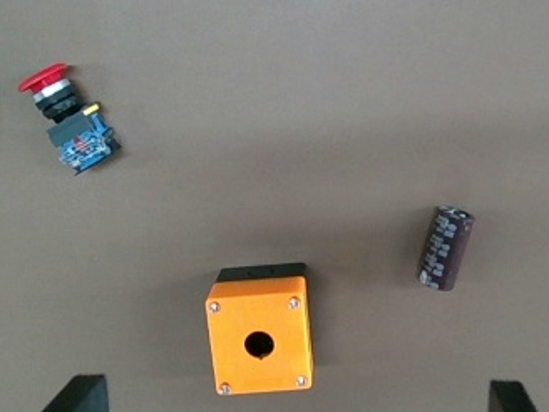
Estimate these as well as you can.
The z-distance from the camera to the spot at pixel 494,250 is 0.521 meters.
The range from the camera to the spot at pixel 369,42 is 0.482 meters.
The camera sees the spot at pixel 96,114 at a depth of 0.500 meters.
